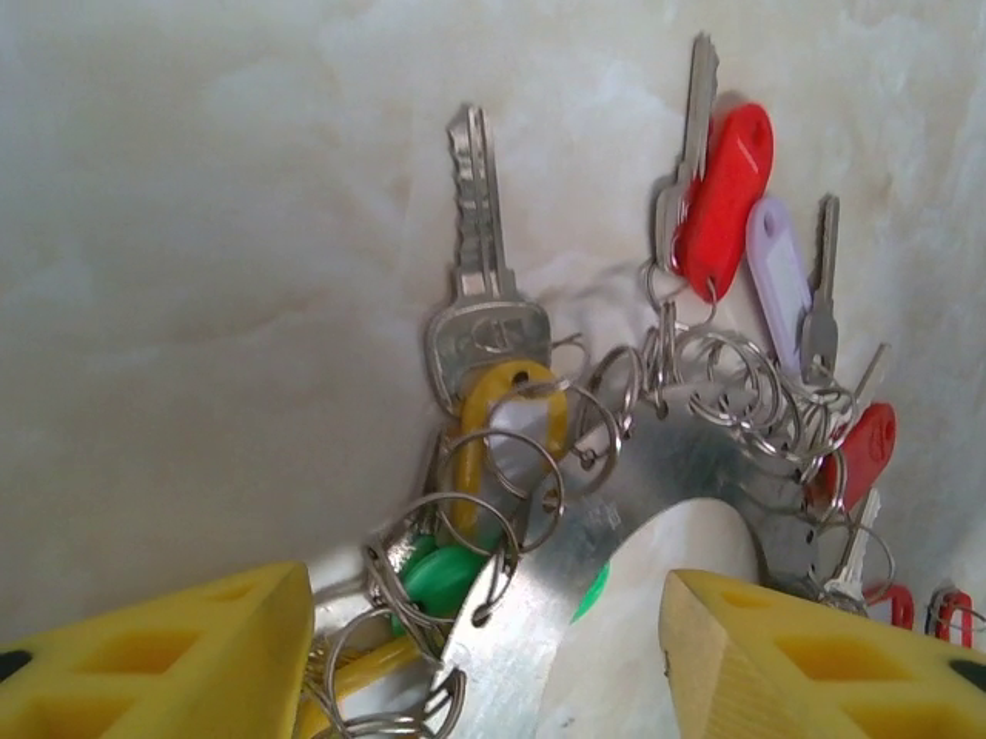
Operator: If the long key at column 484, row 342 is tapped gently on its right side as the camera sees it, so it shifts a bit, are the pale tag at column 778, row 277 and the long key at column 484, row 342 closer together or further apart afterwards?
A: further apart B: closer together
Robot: A
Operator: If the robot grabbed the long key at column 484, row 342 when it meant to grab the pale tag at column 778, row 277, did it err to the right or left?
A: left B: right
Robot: A
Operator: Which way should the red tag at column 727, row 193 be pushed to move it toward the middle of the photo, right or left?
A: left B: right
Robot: A
